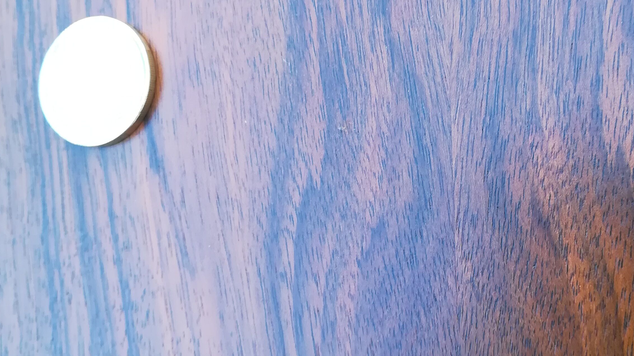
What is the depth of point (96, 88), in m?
0.149
